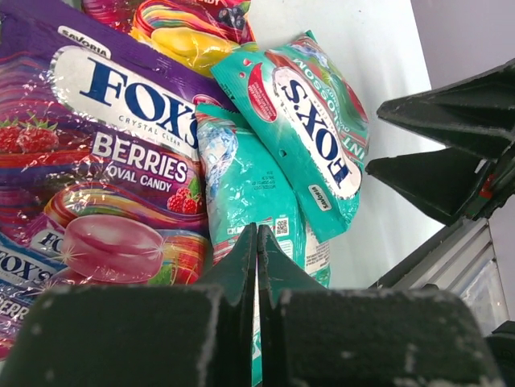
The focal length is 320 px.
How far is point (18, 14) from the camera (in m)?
0.132
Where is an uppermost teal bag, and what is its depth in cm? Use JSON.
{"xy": [292, 94], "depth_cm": 19.6}
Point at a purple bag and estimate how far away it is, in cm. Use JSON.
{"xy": [102, 205], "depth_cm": 14.5}
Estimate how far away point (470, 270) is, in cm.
46.0
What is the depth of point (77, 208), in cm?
13.8
